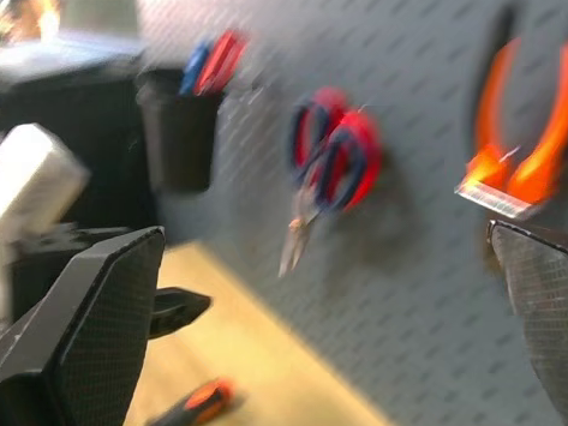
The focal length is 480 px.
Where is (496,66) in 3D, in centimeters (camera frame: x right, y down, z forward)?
(11.5, -7.9, 25.1)

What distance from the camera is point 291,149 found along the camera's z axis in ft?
1.297

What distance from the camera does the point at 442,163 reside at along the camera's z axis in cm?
30.4

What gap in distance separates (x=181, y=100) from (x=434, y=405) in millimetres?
358

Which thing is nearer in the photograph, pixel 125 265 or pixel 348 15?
pixel 125 265

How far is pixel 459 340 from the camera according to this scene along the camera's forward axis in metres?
0.350

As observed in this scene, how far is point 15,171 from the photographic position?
220mm

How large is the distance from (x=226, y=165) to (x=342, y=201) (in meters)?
0.199

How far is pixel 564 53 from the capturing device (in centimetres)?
22.4

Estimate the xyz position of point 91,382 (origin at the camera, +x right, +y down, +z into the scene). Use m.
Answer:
(-0.028, 0.025, 0.070)

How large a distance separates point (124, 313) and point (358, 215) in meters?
0.311

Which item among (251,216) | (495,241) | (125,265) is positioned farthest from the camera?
(251,216)

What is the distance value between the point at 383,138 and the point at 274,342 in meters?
0.279

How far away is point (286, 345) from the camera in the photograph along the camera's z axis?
1.691 ft

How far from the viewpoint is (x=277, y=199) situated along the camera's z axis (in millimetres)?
466

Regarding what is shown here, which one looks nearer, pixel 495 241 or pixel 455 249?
pixel 495 241

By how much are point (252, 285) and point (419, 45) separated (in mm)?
380

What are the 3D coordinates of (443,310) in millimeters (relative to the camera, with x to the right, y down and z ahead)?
(118, 72, 351)

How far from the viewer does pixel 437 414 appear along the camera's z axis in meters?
0.385

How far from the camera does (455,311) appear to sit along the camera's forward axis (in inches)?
13.46

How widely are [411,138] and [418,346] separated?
0.175 metres

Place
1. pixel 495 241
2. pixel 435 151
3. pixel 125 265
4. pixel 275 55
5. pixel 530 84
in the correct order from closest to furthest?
pixel 125 265
pixel 495 241
pixel 530 84
pixel 435 151
pixel 275 55

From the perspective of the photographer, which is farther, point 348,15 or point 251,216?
point 251,216
